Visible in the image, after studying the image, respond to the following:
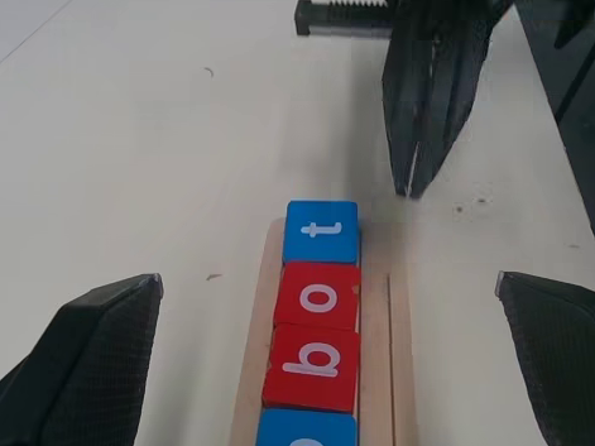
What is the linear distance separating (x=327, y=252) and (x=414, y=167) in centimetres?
5.6

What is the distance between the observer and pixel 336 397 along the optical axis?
0.159m

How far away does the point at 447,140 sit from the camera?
0.164 meters

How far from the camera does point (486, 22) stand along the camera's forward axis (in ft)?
0.573

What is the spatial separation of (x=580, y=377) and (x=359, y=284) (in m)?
0.119

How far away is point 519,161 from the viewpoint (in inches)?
10.12

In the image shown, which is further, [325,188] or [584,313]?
[325,188]

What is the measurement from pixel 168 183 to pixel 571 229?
7.65 inches

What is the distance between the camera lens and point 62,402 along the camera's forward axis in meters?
0.062

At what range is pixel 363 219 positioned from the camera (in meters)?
0.231

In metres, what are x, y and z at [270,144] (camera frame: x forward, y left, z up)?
(0.282, 0.015, 0.043)

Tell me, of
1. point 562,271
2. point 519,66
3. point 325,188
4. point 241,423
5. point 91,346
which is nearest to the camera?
point 91,346

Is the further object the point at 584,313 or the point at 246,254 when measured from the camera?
the point at 246,254

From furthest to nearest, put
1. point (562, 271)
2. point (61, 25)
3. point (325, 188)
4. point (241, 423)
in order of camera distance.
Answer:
point (61, 25) > point (325, 188) > point (562, 271) > point (241, 423)

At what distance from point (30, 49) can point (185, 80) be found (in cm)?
15.1

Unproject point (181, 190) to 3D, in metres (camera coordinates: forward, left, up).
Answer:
(0.258, 0.060, 0.016)

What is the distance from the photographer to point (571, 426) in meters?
0.077

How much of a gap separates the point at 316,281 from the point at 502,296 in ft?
0.320

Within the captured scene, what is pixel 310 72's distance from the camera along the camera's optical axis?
1.109 feet

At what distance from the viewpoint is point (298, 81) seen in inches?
13.02

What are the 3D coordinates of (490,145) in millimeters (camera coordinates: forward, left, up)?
(268, -103, 41)

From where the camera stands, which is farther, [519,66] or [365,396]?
[519,66]

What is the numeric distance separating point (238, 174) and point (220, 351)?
0.106 meters
